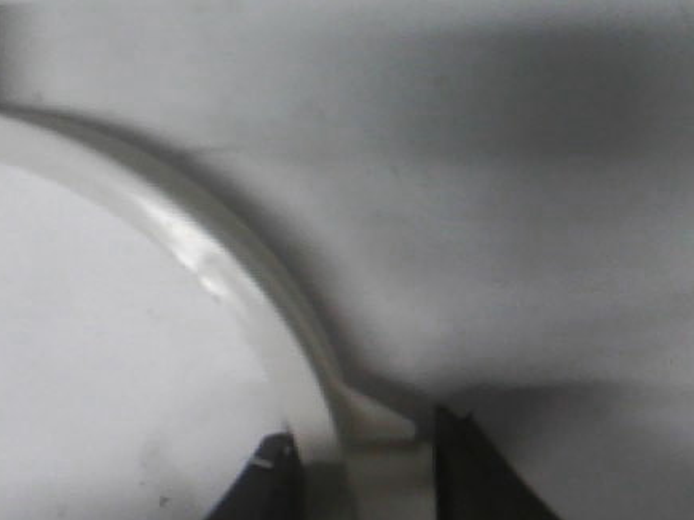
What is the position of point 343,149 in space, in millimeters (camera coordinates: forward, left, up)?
(119, 0, 17)

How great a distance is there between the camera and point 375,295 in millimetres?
122

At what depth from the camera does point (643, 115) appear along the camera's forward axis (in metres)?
0.116

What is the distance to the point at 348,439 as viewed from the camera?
0.359ft

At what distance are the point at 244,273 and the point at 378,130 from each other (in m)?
0.033

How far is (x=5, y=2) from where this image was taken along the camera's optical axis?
119 millimetres

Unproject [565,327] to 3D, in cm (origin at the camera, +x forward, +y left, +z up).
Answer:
(12.1, -3.4, -1.0)

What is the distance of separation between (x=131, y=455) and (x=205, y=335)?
2.4 centimetres

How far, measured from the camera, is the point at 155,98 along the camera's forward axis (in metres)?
0.120

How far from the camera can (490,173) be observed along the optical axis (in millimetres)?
119

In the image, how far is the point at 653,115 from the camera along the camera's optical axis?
116 mm

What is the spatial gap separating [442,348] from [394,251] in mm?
17

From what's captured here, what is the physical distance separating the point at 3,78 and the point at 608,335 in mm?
100

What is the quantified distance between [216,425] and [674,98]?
8.6 cm

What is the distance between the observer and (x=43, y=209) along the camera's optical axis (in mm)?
124

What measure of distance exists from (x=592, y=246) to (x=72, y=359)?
0.084 meters

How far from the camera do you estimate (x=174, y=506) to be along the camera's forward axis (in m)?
0.129

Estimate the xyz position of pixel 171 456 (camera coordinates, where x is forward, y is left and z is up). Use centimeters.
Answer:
(12.8, 2.8, -3.2)
